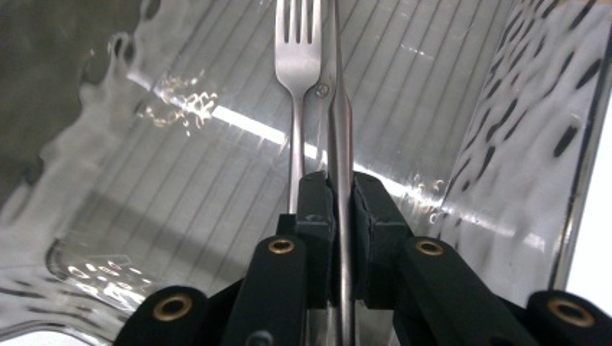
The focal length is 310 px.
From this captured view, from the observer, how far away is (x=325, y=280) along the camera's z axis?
7.5cm

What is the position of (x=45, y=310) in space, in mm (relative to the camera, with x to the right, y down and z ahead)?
(-107, 57, 128)

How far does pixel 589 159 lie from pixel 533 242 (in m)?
0.024

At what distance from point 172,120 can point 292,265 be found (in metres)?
0.115

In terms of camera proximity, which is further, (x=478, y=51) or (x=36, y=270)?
(x=478, y=51)

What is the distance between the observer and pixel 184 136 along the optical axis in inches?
5.86

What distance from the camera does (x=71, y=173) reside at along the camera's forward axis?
14.2 cm

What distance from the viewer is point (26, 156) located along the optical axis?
135 millimetres

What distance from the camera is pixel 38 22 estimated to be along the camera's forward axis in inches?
4.77

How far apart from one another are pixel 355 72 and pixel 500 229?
10.0cm

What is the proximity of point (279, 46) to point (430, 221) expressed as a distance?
113 millimetres

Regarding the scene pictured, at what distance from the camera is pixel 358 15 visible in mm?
168

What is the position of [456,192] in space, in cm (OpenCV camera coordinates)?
(6.6, 0.9, 13.7)

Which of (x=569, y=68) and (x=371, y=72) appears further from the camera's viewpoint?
(x=371, y=72)

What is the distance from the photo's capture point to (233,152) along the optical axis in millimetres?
148

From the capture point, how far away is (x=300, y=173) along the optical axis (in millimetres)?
148

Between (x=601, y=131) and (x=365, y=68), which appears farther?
(x=365, y=68)

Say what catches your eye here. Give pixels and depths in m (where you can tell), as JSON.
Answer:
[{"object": "fork", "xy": [298, 58], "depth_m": 0.158}, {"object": "slim metal utensil", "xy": [339, 136]}]
